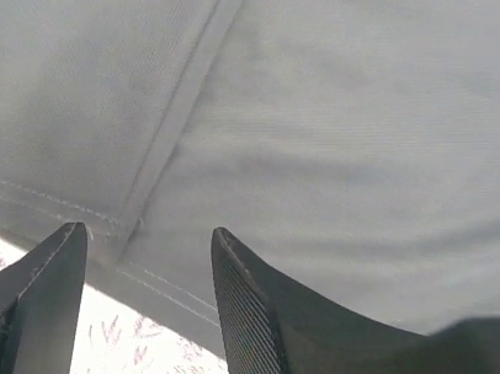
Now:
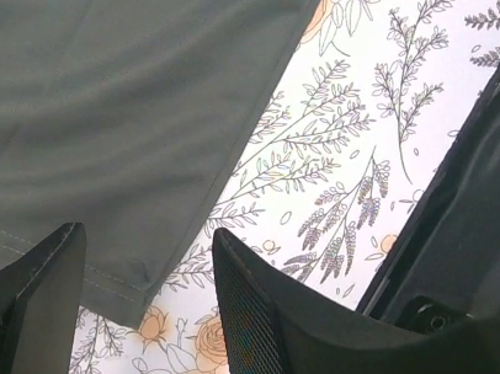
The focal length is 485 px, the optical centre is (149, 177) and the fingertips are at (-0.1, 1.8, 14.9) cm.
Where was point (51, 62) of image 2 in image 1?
[409, 224]
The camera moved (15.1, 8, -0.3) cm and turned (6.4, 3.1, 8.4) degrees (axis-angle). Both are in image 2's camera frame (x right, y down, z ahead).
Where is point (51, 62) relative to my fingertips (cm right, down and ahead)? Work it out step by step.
In image 1: (409, 224)
Lens distortion: small
Corrected for the turn = (409, 224) rotated by (-6.4, -3.1, -8.4) degrees = (387, 241)
Parallax in x = 387 - 51 = 336 px
Pixels from centre = 387 - 149 = 238 px
Depth = (focal length * move right - pixels from centre * move ahead) / parallax = (485 * 15.1 - 238 * (-0.3)) / 336 = (7323.5 - (-71.4)) / 336 = 7394.9 / 336 = 22.0 cm
Right of the camera = (x - centre x) * depth / focal length = (51 - 149) * 22.0 / 485 = -4.4 cm
Down from the camera = (y - centre y) * depth / focal length = (62 - 177) * 22.0 / 485 = -5.2 cm
Offset = (right, down, depth) - fingertips = (-4.4, -5.2, 22.0) - (-0.1, 1.8, 14.9) = (-4.3, -7.0, 7.1) cm
Between the fingers? no
